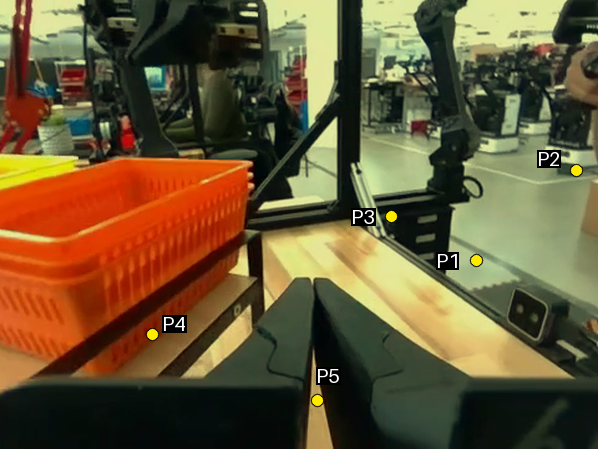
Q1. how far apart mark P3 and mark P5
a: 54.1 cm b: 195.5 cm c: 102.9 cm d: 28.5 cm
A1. a

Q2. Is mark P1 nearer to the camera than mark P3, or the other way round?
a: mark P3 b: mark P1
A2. a

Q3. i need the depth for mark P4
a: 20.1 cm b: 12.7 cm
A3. a

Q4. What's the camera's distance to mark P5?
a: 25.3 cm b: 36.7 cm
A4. b

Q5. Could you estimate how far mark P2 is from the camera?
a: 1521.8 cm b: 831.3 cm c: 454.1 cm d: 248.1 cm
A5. c

